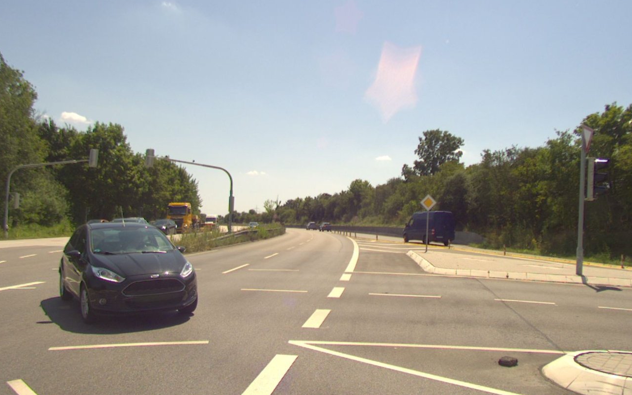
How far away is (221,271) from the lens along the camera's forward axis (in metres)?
15.0

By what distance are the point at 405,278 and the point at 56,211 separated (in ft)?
141

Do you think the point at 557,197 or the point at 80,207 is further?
the point at 80,207

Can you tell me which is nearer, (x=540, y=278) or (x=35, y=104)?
(x=540, y=278)

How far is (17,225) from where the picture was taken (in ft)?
137

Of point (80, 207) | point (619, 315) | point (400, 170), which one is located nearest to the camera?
point (619, 315)

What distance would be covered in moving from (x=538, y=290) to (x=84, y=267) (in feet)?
33.1

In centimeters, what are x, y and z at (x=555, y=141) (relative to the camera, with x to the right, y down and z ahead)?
(1662, -373, 3470)

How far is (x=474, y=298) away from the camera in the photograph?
10107 millimetres

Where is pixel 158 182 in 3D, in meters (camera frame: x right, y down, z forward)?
(-22.35, -2.03, 69.06)

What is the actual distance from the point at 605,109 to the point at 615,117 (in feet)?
8.58

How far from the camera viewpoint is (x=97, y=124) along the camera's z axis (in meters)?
58.0

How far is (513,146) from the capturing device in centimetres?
4082

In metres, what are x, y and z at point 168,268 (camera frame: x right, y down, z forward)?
(-2.52, 1.17, 8.26)

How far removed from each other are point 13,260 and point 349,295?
13733 millimetres

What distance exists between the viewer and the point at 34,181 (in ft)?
156

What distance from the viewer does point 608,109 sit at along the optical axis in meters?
35.1

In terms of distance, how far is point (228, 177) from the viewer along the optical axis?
36.0 meters

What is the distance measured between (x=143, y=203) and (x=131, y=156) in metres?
11.4

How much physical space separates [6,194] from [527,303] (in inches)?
1524

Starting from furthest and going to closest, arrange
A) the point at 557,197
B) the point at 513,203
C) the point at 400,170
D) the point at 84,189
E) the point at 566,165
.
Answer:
the point at 400,170
the point at 84,189
the point at 513,203
the point at 557,197
the point at 566,165

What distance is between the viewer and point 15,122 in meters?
38.2
